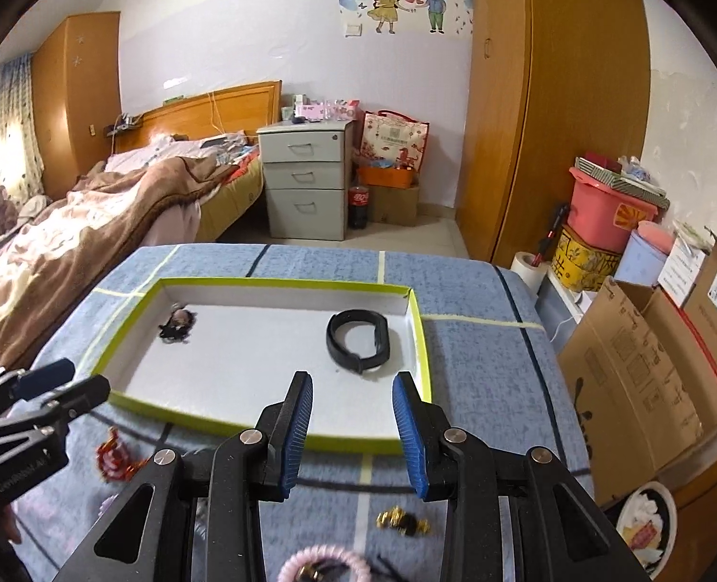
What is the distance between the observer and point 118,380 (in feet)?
0.636

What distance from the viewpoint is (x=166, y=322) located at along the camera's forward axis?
0.859 feet

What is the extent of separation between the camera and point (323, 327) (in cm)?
26.6

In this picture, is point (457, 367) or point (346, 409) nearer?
point (346, 409)

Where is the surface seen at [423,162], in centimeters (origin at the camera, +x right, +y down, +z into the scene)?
(38.1, -75.0, 156.0)

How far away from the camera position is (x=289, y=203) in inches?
52.18

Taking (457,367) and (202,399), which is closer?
(202,399)

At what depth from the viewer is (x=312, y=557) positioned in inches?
4.33

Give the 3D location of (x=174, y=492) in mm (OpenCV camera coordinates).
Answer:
(-46, 50, 49)

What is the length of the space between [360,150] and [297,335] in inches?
55.21

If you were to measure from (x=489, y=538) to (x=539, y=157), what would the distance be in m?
1.014

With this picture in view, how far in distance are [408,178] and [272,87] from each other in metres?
0.921

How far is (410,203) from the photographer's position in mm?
1518

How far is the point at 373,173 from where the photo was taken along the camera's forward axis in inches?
56.18

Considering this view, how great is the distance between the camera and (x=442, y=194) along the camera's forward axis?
5.451ft

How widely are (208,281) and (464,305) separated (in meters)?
0.270

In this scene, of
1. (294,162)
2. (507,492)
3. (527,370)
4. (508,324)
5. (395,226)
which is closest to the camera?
(507,492)

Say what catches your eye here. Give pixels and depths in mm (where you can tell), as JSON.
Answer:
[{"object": "red ornament", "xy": [114, 459]}, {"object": "pink tub", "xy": [605, 212]}, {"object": "black wristband", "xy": [357, 340], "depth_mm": 256}, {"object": "pink spiral hair tie", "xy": [324, 580]}, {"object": "charm", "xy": [179, 324], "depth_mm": 250}]
